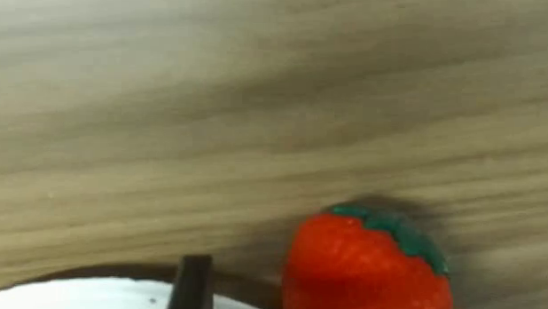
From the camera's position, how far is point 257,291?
206 mm

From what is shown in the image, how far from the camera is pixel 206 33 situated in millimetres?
186

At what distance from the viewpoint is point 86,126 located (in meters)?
0.194

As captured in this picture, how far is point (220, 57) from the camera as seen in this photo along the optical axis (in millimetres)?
188

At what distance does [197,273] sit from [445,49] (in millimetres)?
96

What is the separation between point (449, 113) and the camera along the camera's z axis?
19.0 centimetres

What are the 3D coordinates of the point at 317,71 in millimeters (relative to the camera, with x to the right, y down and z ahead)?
(12, -24, 188)

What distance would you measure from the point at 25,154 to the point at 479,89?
5.33 inches

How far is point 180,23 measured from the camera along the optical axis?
186 mm

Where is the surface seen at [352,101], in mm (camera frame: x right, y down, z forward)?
(23, -15, 190)

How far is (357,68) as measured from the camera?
187 mm

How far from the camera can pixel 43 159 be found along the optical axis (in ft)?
0.644

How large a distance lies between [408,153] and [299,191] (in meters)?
0.034

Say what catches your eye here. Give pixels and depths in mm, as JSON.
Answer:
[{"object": "toy strawberry", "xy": [365, 300], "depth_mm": 161}]

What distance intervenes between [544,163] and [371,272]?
69mm
